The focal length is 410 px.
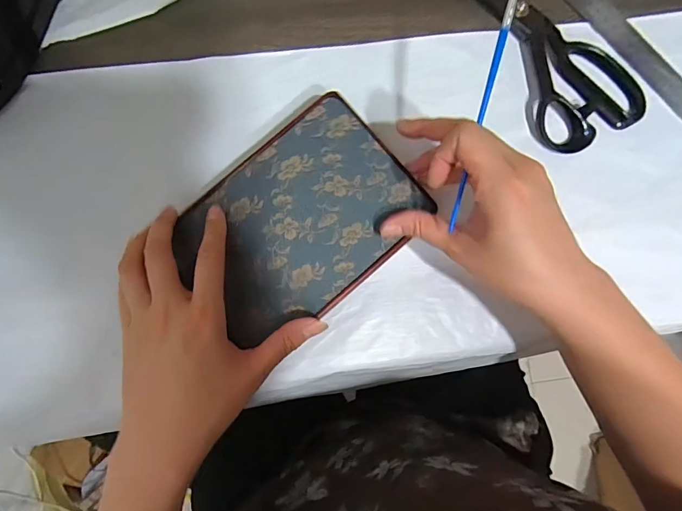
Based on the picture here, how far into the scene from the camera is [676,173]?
1.245 ft

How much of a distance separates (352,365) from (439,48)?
274 millimetres

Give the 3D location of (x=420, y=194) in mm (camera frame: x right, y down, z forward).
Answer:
(59, -47, 320)

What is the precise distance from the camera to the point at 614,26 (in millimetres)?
383

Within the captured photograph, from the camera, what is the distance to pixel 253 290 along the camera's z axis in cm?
29.8

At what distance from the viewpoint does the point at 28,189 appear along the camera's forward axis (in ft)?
0.982

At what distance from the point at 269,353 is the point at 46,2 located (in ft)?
1.101

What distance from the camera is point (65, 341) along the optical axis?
314 mm

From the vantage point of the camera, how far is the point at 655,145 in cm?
37.4

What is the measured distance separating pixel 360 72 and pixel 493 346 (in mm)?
254

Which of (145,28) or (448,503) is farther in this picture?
(145,28)

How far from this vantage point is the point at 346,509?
273 millimetres

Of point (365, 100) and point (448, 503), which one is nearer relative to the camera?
point (448, 503)

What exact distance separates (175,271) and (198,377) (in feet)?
0.236

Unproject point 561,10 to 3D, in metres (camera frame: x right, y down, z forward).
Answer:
(0.189, -0.214, 0.378)

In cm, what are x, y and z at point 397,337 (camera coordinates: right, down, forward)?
(4.4, 6.7, 33.9)

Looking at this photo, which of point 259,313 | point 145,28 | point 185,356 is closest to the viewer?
point 185,356

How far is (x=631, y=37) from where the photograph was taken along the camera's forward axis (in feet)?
1.257

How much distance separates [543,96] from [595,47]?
0.217ft

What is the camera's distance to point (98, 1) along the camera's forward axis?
0.320 metres

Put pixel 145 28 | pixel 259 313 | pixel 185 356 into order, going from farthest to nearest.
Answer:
pixel 145 28 > pixel 259 313 > pixel 185 356

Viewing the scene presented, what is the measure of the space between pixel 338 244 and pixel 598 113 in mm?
254

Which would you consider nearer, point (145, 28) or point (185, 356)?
point (185, 356)
